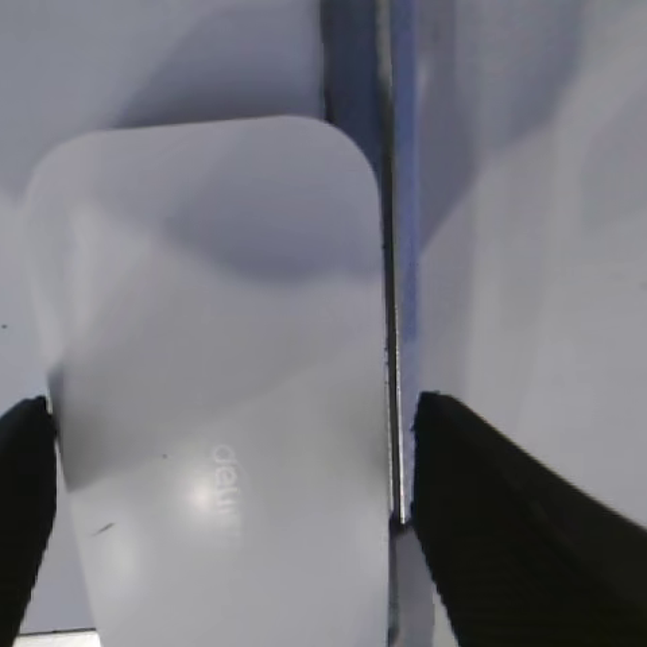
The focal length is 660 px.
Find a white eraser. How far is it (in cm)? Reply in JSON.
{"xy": [216, 364], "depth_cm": 12.3}
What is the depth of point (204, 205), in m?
0.118
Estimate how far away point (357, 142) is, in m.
0.140
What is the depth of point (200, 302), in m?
0.120
